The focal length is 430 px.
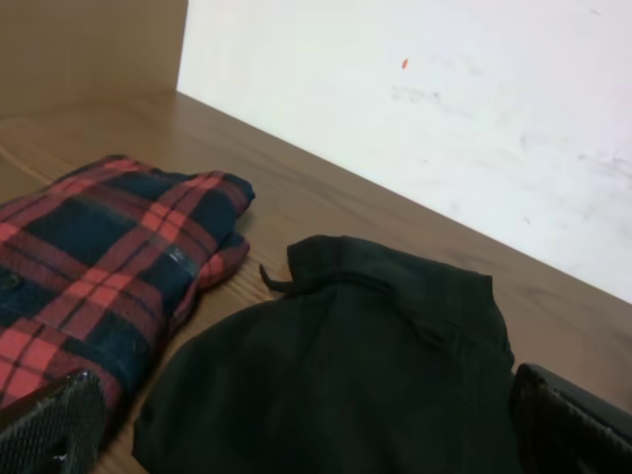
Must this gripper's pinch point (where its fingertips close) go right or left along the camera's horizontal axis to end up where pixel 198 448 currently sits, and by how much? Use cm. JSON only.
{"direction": "left", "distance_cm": 5.3}

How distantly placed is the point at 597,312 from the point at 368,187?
32.1 cm

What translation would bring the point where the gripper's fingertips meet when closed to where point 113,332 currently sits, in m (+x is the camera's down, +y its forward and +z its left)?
(0.018, 0.132, 0.105)

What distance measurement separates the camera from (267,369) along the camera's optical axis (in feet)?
0.83

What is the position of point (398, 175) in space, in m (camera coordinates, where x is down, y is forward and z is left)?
(-0.089, 0.631, -0.119)

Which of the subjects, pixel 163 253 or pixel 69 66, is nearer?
pixel 163 253

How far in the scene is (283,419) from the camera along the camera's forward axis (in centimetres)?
22.3

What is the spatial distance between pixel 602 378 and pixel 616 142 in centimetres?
27.8

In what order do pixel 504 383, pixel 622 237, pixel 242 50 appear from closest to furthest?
pixel 504 383 → pixel 622 237 → pixel 242 50

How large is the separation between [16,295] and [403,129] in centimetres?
50.8

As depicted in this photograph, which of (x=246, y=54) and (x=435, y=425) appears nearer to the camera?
(x=435, y=425)

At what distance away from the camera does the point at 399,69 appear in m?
0.58

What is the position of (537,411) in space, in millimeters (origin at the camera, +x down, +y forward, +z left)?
(33, 81, -41)

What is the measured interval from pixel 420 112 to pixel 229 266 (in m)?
0.38

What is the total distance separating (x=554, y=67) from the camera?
511 mm

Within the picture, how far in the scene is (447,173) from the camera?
60.2cm

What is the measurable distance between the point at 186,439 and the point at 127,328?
68 millimetres

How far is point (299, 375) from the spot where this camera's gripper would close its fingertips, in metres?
0.16

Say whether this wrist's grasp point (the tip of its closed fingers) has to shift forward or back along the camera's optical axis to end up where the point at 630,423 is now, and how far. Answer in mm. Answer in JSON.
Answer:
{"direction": "back", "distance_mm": 25}

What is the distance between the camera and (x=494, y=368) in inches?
12.01

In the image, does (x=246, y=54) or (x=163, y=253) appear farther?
(x=246, y=54)

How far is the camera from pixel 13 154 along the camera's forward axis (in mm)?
423

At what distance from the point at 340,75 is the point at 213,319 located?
424 mm

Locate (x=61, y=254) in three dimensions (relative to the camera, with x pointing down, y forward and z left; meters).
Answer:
(0.011, 0.255, 0.157)

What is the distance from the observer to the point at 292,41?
61.7 cm

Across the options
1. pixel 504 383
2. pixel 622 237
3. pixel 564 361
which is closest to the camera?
pixel 504 383

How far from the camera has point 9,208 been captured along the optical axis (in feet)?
0.88
